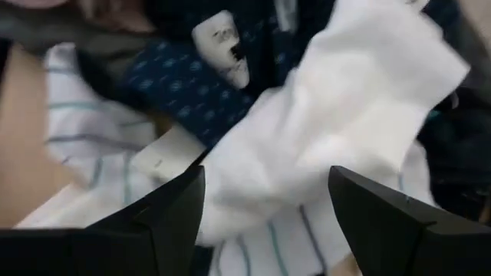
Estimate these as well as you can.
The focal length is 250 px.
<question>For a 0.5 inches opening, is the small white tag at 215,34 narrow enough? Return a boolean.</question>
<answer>False</answer>
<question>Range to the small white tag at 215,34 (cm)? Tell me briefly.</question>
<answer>The small white tag at 215,34 lies at roughly 15.3 centimeters from the camera.</answer>
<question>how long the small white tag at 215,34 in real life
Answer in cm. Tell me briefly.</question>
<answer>Taking its longest dimension, the small white tag at 215,34 measures about 4.1 centimeters.</answer>
